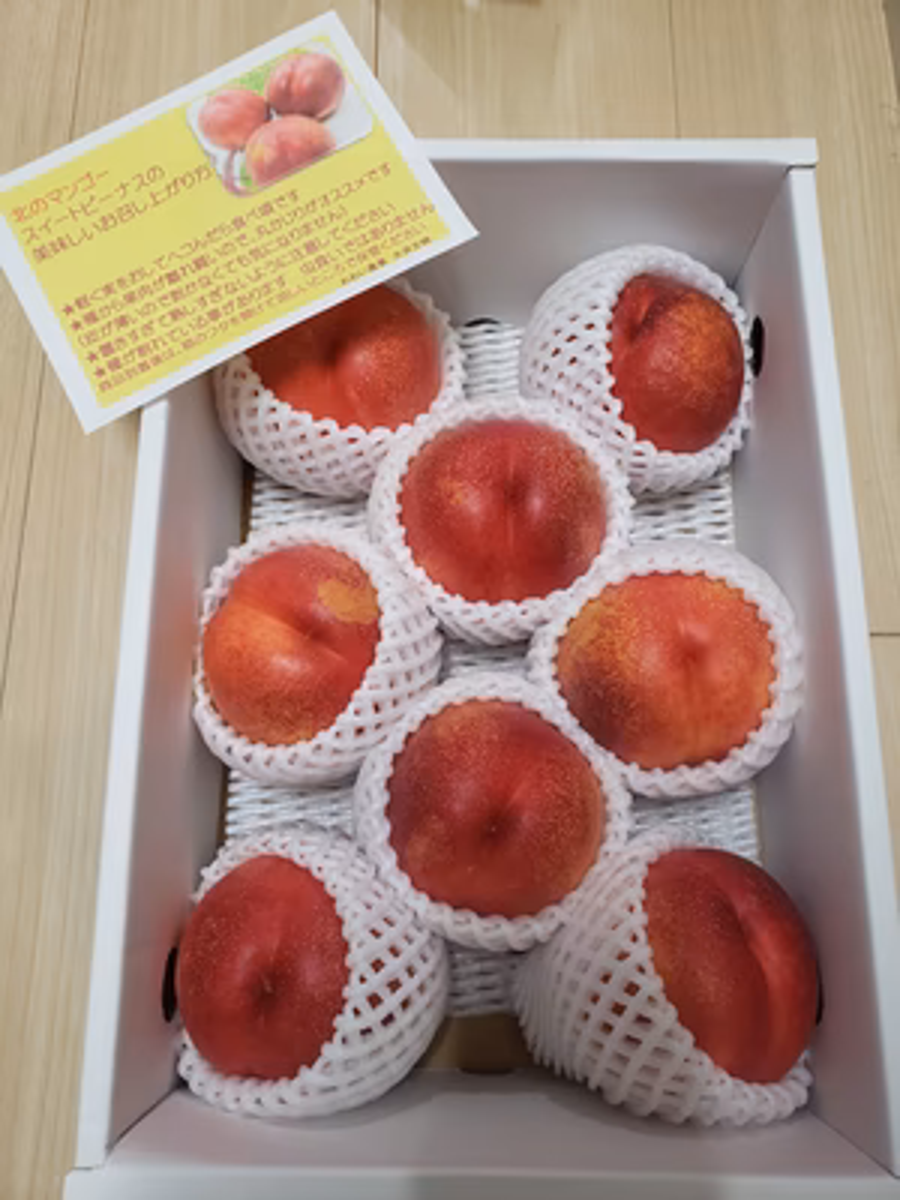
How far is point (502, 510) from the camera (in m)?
0.296
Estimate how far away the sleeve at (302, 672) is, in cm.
32.9
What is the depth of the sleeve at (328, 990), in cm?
30.2
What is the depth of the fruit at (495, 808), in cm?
30.8
